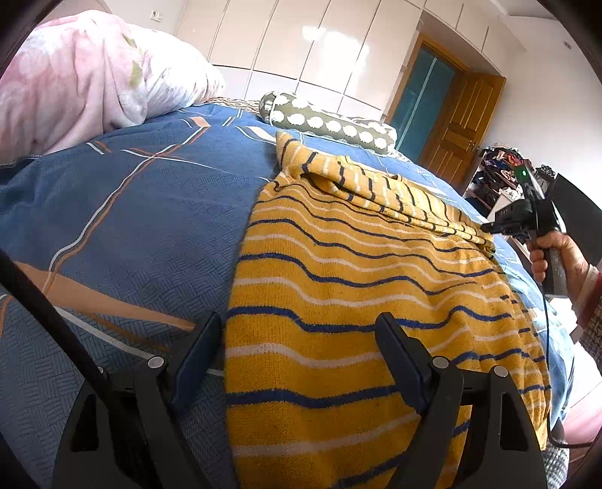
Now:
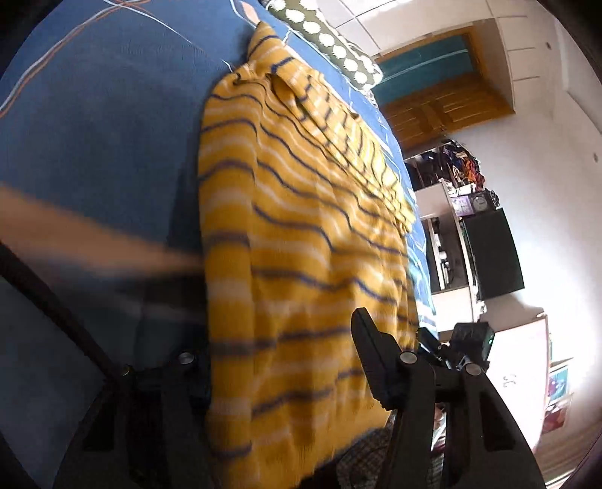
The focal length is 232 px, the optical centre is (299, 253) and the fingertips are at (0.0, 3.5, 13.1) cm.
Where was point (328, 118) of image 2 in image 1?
[371, 187]
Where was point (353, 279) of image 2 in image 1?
[458, 309]
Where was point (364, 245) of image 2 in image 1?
[457, 279]
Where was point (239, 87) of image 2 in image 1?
[280, 192]
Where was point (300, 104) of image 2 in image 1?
[342, 186]
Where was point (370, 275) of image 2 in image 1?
[474, 300]
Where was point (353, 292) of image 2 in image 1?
[462, 320]
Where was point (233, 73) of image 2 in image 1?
[271, 182]
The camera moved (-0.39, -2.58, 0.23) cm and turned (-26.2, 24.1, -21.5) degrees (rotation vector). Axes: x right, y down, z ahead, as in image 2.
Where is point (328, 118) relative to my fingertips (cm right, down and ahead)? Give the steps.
In image 1: (371, 187)
Lens distortion: too large to triangulate
Depth ≈ 24.0 cm
Right of the camera ≈ 3.4 cm
Down from the camera ≈ -16.0 cm
Offset = (right, down, depth) − fingertips = (3.4, -16.0, 24.0) − (0.0, 3.5, 13.1) = (3.4, -19.5, 10.9) cm
Between the fingers? no
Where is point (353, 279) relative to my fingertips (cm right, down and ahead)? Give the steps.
In image 1: (458, 309)
Lens distortion: too large to triangulate
Depth ≈ 18.0 cm
Right of the camera = (x − centre x) × depth ÷ focal length = (353 − 299) × 18.0 ÷ 232 = 4.2 cm
Down from the camera = (y − centre y) × depth ÷ focal length = (279 − 253) × 18.0 ÷ 232 = 2.0 cm
Offset = (right, down, depth) − fingertips = (4.2, 2.0, 18.0) − (0.0, 3.5, 13.1) = (4.2, -1.5, 4.9) cm
Between the fingers? no
